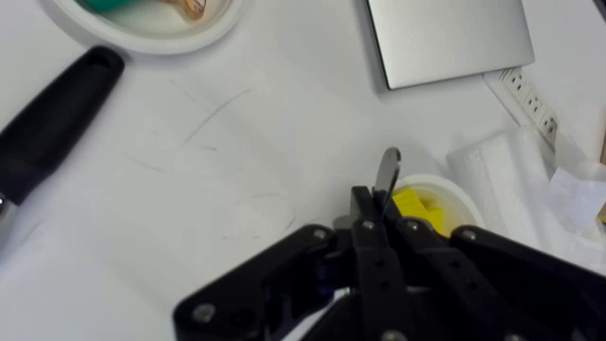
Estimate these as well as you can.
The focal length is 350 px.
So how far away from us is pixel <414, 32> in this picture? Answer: Around 14.4in
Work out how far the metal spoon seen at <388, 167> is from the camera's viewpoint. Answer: Around 6.6in
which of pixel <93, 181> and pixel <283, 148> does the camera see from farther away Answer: Pixel <283, 148>
